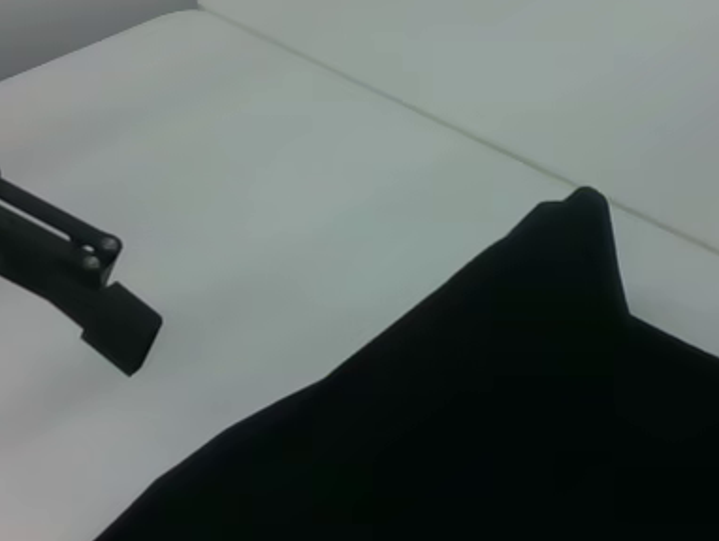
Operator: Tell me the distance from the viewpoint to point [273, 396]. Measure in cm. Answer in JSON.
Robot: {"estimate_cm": 44.9}
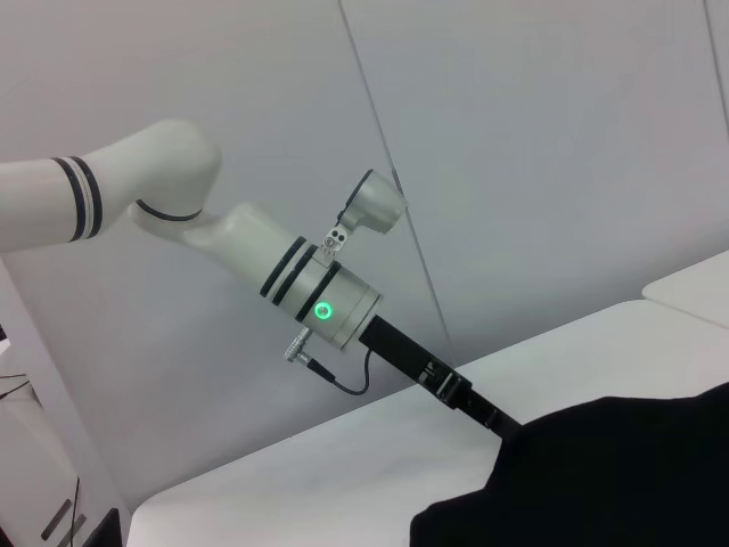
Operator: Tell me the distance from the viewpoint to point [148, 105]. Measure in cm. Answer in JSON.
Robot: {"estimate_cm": 67.5}
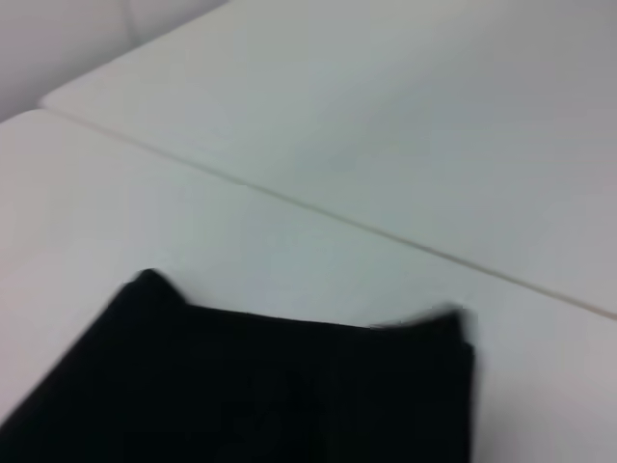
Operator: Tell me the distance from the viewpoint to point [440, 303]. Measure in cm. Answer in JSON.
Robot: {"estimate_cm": 36.3}
